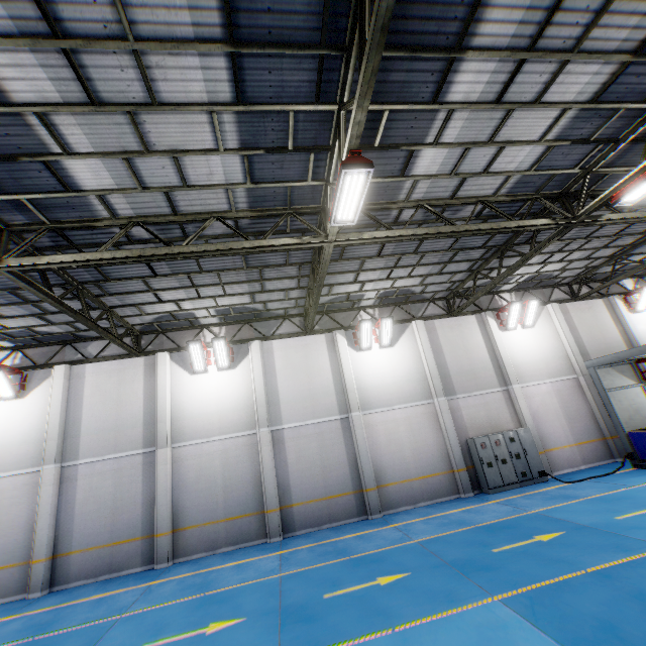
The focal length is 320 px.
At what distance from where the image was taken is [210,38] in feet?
16.1

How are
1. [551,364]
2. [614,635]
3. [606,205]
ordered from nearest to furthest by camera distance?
1. [614,635]
2. [606,205]
3. [551,364]

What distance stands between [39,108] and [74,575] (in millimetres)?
14325

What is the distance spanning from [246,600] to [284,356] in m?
8.81

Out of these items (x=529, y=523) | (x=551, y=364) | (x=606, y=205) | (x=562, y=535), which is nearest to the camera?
(x=562, y=535)

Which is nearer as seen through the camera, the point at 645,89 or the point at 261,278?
the point at 645,89

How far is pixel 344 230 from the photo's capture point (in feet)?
33.0

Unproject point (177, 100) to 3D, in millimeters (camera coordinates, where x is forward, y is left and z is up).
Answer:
(5637, 2545, 3884)

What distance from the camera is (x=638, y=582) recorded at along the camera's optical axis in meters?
5.65

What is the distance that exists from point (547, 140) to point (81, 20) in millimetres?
9538

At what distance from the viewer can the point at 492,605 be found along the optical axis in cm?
579

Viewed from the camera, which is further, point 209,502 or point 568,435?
point 568,435

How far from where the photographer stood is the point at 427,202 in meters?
9.29

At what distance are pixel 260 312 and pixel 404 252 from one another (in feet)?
22.6

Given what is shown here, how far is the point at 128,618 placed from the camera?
7.95 meters

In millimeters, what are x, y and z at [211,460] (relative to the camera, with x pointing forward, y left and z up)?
(13078, 4516, -5579)

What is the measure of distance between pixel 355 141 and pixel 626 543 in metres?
10.2

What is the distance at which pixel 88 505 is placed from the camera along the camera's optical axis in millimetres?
12070

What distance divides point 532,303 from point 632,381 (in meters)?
5.19

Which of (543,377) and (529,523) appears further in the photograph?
(543,377)

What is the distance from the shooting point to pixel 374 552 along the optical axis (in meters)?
9.27

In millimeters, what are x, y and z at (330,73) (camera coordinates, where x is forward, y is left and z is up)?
(5652, -132, 4372)

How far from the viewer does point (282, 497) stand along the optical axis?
42.4 ft
